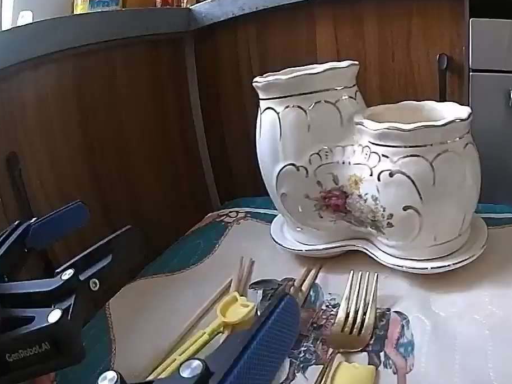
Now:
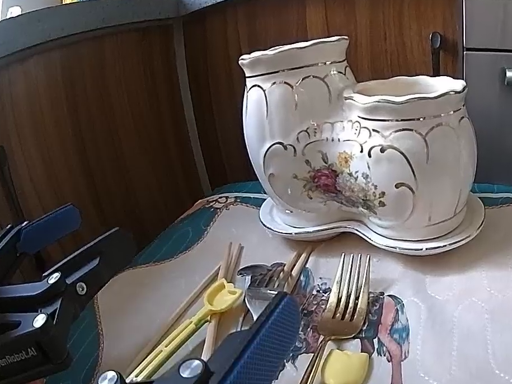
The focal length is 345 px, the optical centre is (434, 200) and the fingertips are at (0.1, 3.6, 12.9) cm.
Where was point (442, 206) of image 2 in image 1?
[447, 228]
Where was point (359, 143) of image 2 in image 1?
[369, 166]
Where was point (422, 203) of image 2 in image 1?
[428, 224]
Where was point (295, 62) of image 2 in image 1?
[308, 87]
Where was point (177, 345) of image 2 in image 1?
[190, 355]
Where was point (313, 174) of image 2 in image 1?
[323, 195]
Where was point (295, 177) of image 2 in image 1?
[306, 197]
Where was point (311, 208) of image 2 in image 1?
[321, 226]
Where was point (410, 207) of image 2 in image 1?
[417, 228]
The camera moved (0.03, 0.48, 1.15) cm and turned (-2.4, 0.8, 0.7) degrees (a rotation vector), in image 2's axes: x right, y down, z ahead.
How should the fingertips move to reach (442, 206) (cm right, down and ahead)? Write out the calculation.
Same point in image 1: (447, 228)
Lens distortion: small
With the camera's turn undone = (447, 228) rotated by (2.4, -0.8, -0.7) degrees = (442, 213)
Disparity in y = 213 - 206 = 7 px, too small to triangulate
Estimated depth: about 22.0 cm
Right of the camera = (x - centre x) * depth / focal length = (442 - 434) * 22.0 / 345 = 0.5 cm
Down from the camera = (y - centre y) * depth / focal length = (206 - 200) * 22.0 / 345 = 0.4 cm
From the fingertips = (right, down, depth) - fingertips = (0.5, 0.4, 22.0) - (0.1, 3.6, 12.9) = (0.4, -3.2, 9.1) cm
Would closing now pinch that exact spot? no
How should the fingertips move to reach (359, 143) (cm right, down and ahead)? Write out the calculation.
Same point in image 1: (369, 166)
Lens distortion: small
With the camera's turn undone = (369, 166) rotated by (2.4, -0.8, -0.7) degrees = (363, 152)
Disparity in y = 152 - 143 = 9 px, too small to triangulate
Estimated depth: about 20.1 cm
Right of the camera: about -4.5 cm
Down from the camera: about -3.4 cm
From the fingertips = (right, down, depth) - fingertips = (-4.5, -3.4, 20.1) - (0.1, 3.6, 12.9) = (-4.6, -7.0, 7.2) cm
Would closing now pinch that exact spot? no
